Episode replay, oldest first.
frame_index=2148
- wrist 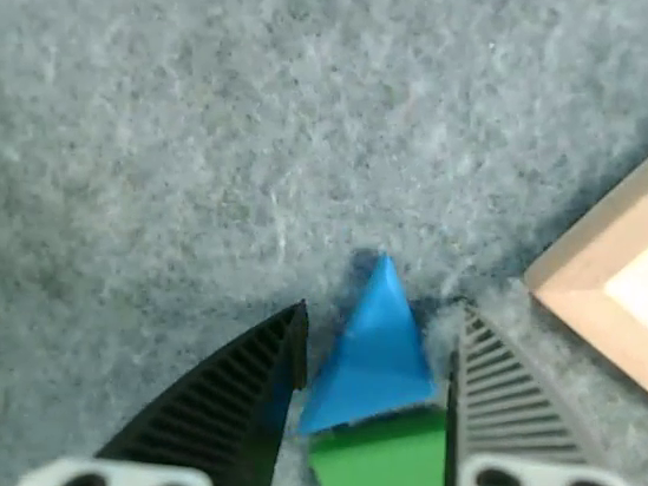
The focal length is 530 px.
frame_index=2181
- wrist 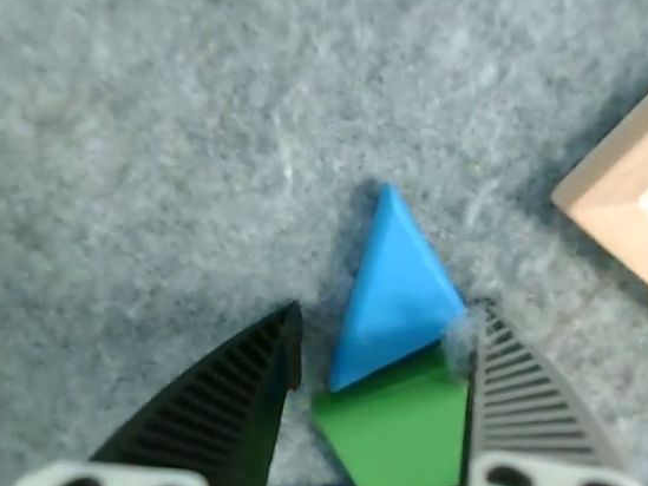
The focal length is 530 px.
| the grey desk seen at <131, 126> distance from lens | 10.1 cm |
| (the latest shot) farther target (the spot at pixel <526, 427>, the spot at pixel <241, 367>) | the spot at pixel <241, 367> |
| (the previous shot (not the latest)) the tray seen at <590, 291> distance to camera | 10.6 cm |
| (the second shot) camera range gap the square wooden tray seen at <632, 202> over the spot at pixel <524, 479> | 2.2 cm |
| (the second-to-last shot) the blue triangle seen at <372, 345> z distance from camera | 11.3 cm |
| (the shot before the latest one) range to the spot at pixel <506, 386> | 9.2 cm |
